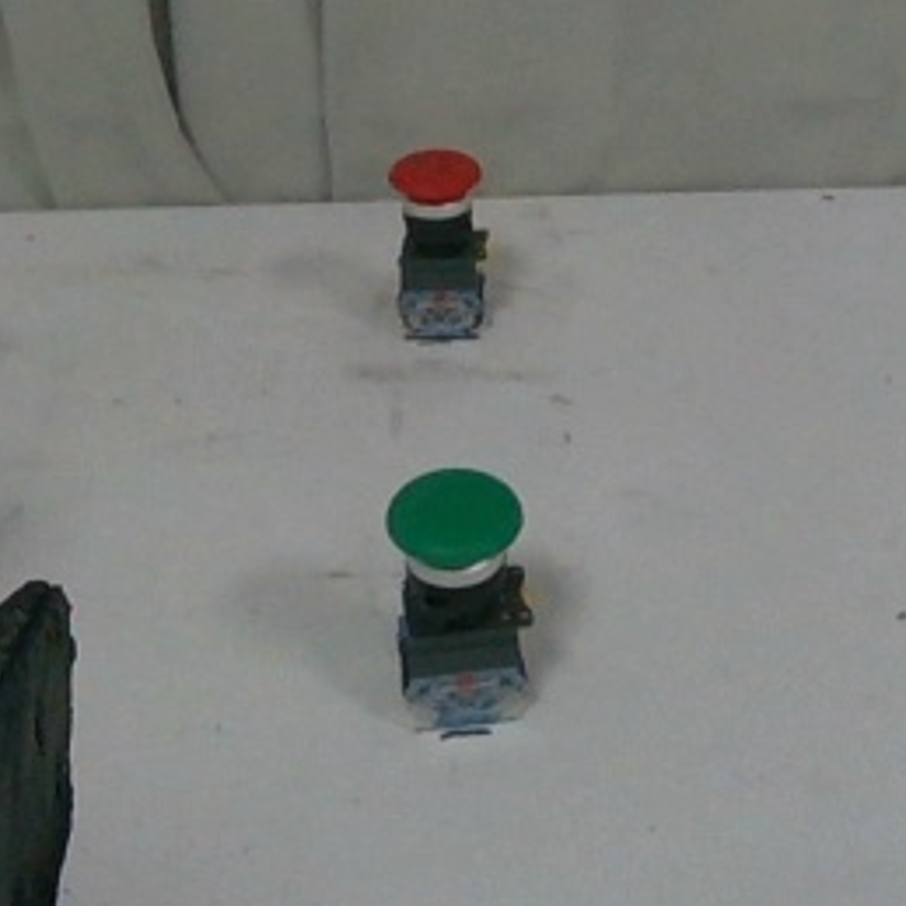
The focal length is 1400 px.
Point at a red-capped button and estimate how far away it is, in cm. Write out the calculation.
Pixel: (439, 173)
Endpoints: (390, 178), (480, 178)
Size in pixels = 480 - 390 = 90 px
Physical size ~ 3.7 cm
Depth = focal length * physical size / size in pixels = 1400 * 3.7 / 90 = 57.6 cm
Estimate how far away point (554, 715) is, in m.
0.427
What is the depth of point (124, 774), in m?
0.413
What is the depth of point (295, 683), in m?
0.440
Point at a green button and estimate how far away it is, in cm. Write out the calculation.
Pixel: (453, 519)
Endpoints: (390, 519), (522, 519)
Size in pixels = 522 - 390 = 132 px
Physical size ~ 3.8 cm
Depth = focal length * physical size / size in pixels = 1400 * 3.8 / 132 = 40.3 cm
